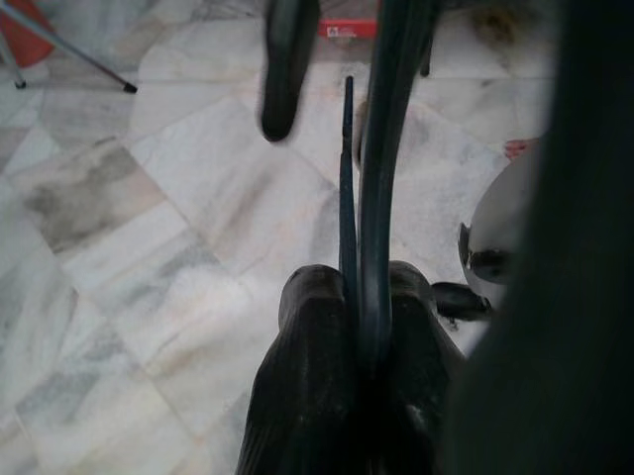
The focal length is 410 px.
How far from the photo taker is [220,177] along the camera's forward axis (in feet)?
3.238

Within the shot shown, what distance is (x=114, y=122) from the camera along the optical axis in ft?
3.651

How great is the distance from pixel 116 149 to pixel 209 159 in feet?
0.921

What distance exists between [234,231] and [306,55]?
2.612ft

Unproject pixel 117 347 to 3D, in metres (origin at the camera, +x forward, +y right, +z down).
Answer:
(0.872, -0.444, 0.243)

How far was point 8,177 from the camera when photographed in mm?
1105

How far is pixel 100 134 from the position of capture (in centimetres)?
110.6

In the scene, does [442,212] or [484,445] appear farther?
[442,212]

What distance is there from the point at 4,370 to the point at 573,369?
1.162m

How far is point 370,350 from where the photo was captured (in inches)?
2.63

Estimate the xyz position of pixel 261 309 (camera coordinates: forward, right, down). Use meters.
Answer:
(0.845, -0.124, 0.152)

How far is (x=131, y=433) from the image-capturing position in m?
0.799

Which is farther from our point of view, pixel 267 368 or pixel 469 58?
pixel 469 58

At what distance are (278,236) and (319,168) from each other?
0.200 meters

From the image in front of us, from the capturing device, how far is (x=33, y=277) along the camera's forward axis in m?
0.975

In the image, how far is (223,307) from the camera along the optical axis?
0.861m

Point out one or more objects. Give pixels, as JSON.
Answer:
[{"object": "hanger wire", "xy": [374, 198]}]

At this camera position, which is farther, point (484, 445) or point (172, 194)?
point (172, 194)
